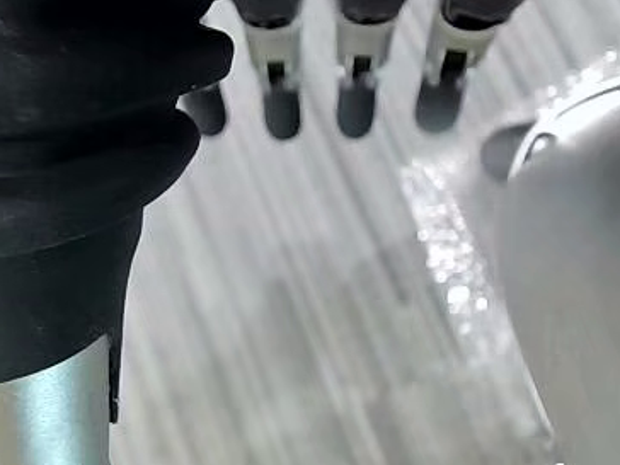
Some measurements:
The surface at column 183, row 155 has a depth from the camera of 7 centimetres.
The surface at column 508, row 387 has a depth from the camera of 59 centimetres.
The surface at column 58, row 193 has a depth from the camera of 6 centimetres.
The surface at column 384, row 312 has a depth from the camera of 60 centimetres.
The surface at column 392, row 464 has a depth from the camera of 62 centimetres.
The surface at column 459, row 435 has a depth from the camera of 60 centimetres.
